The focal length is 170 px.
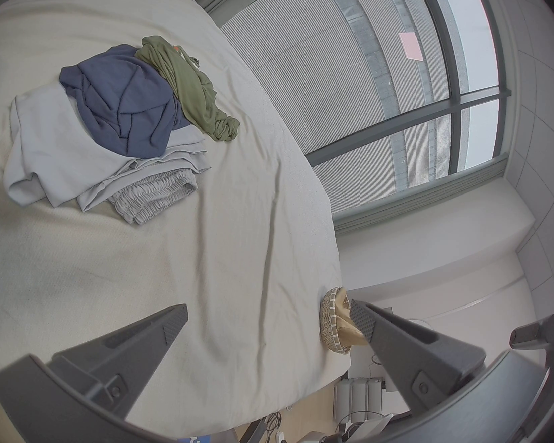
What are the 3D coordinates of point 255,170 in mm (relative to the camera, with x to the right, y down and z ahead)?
(-64, -151, 503)

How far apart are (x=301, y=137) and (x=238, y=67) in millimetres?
967

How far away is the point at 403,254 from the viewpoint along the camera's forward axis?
1.73 metres

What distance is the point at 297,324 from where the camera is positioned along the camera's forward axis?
45.4 centimetres

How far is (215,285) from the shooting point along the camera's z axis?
0.872 ft

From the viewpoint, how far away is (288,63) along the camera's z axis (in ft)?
3.46

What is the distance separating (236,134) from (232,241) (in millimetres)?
293

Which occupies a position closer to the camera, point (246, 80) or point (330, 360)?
point (330, 360)

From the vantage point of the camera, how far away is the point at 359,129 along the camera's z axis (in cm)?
144.5

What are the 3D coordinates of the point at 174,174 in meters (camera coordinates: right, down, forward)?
(-0.147, -0.067, 0.221)

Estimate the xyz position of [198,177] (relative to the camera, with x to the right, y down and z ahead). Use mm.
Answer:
(-146, -82, 299)

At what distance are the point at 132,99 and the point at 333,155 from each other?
64.52 inches

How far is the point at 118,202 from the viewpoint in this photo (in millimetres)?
154

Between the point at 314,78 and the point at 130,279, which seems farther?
the point at 314,78

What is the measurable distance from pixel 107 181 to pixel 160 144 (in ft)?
0.35

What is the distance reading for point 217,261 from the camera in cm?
28.6

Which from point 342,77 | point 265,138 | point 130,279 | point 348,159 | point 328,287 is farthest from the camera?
point 348,159

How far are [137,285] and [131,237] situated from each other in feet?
0.20

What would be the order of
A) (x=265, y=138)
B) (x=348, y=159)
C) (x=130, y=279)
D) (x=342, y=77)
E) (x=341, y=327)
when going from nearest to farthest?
(x=130, y=279) → (x=341, y=327) → (x=265, y=138) → (x=342, y=77) → (x=348, y=159)

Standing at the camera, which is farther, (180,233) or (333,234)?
(333,234)

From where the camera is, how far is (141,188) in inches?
6.77

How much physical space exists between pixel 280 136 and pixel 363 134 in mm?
1010

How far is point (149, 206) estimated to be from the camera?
0.19m
